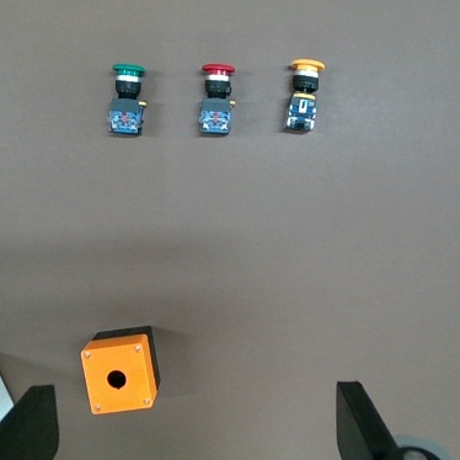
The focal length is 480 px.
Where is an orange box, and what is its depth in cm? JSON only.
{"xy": [119, 358], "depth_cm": 54.2}
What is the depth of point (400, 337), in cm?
59.8
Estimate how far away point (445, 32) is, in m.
0.556
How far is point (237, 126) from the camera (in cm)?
57.2
